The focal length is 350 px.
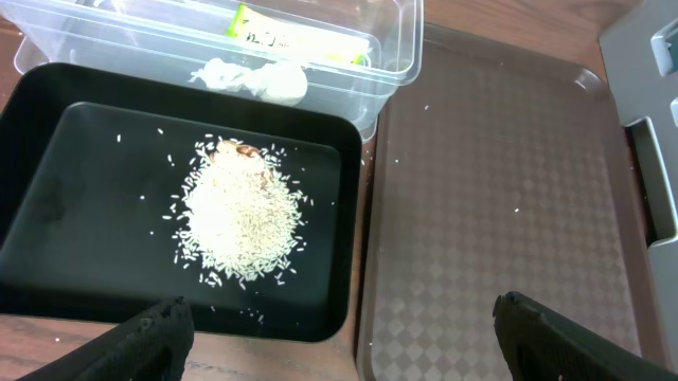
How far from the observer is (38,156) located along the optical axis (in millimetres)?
280

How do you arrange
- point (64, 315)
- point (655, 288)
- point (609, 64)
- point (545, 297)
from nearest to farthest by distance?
point (64, 315) → point (545, 297) → point (655, 288) → point (609, 64)

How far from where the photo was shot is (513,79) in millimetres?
419

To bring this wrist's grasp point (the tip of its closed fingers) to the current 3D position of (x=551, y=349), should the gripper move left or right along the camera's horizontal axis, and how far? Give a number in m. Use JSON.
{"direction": "right", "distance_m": 0.046}

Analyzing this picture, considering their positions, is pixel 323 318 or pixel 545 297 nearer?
pixel 323 318

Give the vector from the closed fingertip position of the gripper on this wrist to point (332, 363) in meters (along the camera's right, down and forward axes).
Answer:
(-0.007, 0.105, 0.180)

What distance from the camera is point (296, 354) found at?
10.70 inches

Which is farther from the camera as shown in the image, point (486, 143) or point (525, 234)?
point (486, 143)

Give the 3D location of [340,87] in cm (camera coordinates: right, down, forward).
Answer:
(-0.1, -8.3, 27.6)

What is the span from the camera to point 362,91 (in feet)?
0.909

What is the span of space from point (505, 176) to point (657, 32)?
0.272 meters

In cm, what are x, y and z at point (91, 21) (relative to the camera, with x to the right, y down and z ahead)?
(-17.3, -11.7, 23.5)

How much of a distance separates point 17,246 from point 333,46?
0.327 m

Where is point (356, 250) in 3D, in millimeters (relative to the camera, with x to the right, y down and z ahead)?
(13, 53, 309)

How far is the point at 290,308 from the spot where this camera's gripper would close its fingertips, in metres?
0.201

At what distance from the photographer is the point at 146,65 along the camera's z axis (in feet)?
0.906

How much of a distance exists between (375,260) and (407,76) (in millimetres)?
158

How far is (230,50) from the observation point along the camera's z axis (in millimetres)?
245

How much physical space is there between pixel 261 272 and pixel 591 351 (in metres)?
0.253

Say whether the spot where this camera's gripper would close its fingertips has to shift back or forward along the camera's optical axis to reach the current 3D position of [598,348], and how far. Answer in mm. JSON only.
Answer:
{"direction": "back", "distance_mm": 33}

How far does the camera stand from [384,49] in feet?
1.155

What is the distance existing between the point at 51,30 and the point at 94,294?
19.9 centimetres

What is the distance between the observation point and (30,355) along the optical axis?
23.8 cm

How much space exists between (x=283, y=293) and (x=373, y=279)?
0.078 m

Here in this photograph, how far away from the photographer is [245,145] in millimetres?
319

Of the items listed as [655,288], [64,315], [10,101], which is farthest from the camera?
[655,288]

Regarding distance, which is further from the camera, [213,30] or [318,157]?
[213,30]
